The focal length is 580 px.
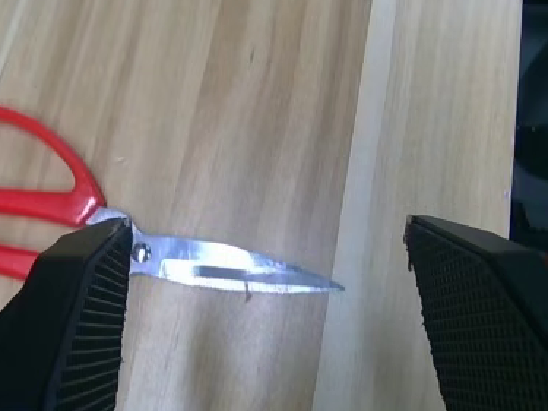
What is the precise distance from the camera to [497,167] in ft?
0.65

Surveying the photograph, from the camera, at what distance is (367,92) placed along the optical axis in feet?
0.69

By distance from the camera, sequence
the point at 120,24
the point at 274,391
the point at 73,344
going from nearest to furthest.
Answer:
the point at 73,344, the point at 274,391, the point at 120,24

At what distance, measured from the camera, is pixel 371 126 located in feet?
0.68

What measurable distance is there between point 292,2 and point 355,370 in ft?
0.45

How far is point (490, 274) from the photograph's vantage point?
7.9 centimetres

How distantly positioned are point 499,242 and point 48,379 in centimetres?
6.6

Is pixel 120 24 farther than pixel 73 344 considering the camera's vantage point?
Yes

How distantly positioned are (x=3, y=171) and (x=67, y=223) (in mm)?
41

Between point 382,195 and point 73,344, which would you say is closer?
point 73,344

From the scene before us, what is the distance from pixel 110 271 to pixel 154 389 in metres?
0.11

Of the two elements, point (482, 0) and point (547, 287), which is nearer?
point (547, 287)

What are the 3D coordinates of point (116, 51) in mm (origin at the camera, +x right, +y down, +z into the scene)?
(-62, -60, 219)

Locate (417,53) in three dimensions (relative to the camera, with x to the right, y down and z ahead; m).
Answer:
(0.052, -0.056, 0.213)

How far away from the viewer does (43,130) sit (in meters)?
0.20

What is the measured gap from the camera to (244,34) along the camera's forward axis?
0.715ft

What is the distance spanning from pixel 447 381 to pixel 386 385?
9.5 centimetres

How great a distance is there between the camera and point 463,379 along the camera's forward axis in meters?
0.09

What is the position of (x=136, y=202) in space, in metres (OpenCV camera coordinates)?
(-0.049, -0.001, 0.203)

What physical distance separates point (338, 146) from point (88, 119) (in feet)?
0.31

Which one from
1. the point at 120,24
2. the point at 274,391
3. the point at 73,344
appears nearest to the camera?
the point at 73,344

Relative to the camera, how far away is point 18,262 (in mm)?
185

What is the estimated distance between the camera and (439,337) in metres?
0.10
